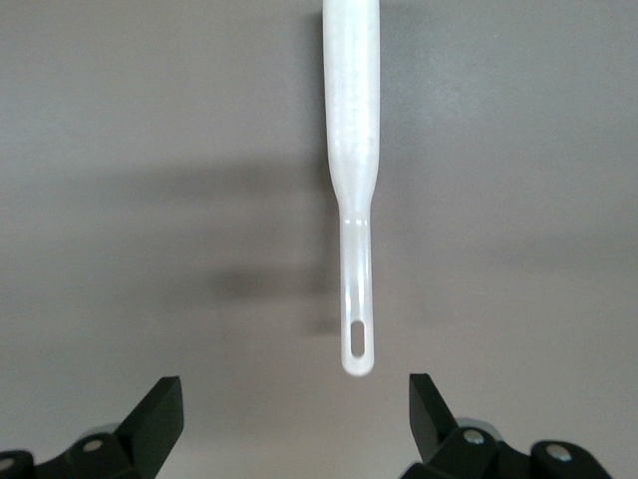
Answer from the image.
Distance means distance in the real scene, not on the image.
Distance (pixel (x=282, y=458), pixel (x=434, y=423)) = 36.5 centimeters
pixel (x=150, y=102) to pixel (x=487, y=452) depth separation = 22.1 centimeters
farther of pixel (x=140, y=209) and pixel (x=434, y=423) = pixel (x=140, y=209)
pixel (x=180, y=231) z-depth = 34.9 centimeters
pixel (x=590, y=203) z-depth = 33.9 centimeters
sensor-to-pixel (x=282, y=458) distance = 42.1 centimeters
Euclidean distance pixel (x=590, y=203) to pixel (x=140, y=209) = 40.1 centimeters
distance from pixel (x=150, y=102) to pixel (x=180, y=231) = 11.2 centimeters
